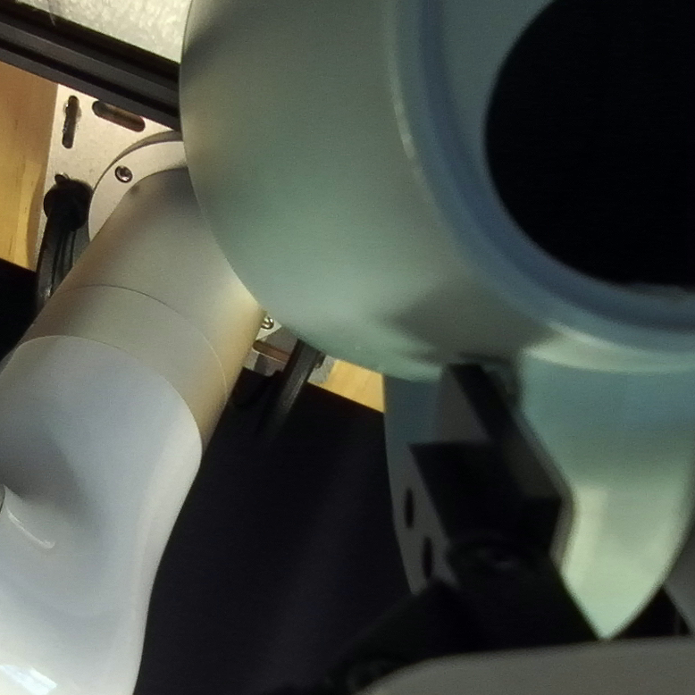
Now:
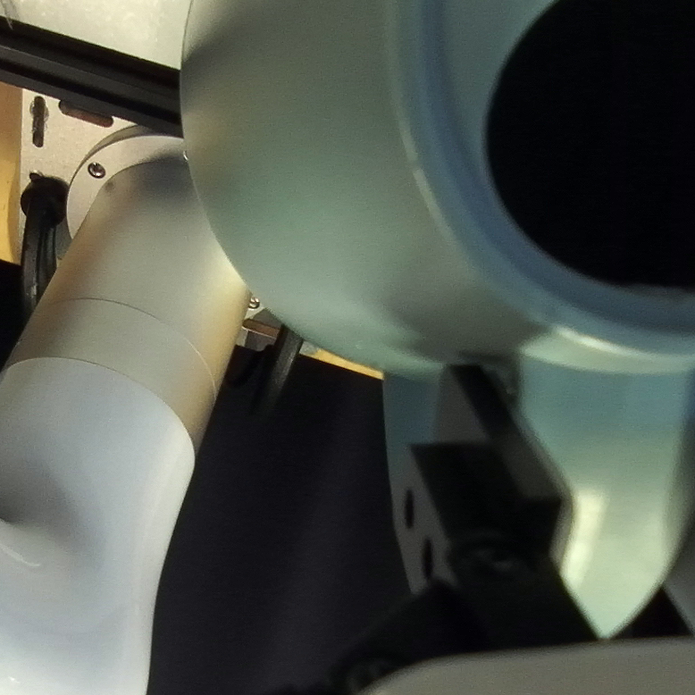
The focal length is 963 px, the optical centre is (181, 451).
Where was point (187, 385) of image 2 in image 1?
[199, 378]
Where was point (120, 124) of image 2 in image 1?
[152, 128]
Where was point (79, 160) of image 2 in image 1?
[106, 163]
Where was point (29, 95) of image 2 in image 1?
[63, 93]
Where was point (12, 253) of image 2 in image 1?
[29, 257]
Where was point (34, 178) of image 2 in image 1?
[59, 180]
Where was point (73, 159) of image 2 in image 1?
[101, 162]
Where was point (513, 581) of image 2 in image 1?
on the gripper
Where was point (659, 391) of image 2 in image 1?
moved
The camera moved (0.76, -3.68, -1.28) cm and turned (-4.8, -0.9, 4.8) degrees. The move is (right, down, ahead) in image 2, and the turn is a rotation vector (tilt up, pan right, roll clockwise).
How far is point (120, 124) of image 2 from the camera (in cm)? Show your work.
In image 1: (152, 128)
Lens distortion: small
Corrected for the turn = (152, 128) rotated by (4.8, 0.9, -4.8) degrees = (135, 39)
Shift in y = 39 - 124 = -85 px
Pixels from centre = 39 - 451 = -412 px
Depth = (focal length * move down - pixels from centre * move ahead) / shift = (963 * (-3.68) - (-412) * (-1.28)) / (-85) = (-3543.84 - 527.36) / (-85) = -4071.2 / (-85) = 47.9 cm
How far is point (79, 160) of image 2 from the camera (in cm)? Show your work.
In image 1: (106, 163)
Lens distortion: small
Corrected for the turn = (106, 163) rotated by (4.8, 0.9, -4.8) degrees = (91, 80)
Shift in y = 80 - 160 = -80 px
Pixels from centre = 80 - 451 = -371 px
Depth = (focal length * move down - pixels from centre * move ahead) / shift = (963 * (-3.68) - (-371) * (-1.28)) / (-80) = (-3543.84 - 474.88) / (-80) = -4018.72 / (-80) = 50.2 cm
